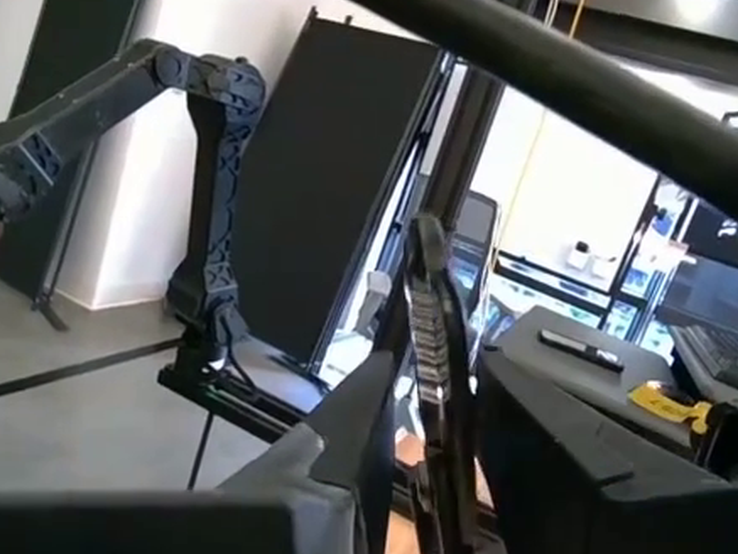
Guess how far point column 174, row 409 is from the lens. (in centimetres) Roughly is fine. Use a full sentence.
From the lens, point column 174, row 409 is about 208 centimetres away.
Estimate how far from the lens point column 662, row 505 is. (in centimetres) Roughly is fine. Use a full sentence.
The camera is separated from point column 662, row 505 by 5 centimetres.
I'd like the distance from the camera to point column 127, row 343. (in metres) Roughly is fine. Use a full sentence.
From the lens, point column 127, row 343 is about 2.47 metres away.
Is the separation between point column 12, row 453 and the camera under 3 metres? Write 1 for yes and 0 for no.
1
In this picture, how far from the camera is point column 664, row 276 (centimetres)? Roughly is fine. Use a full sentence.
Seen from the camera, point column 664, row 276 lies at a depth of 246 centimetres.
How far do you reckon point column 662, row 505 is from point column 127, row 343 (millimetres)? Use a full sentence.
The actual distance between point column 662, row 505 and point column 127, row 343 is close to 2674 millimetres.
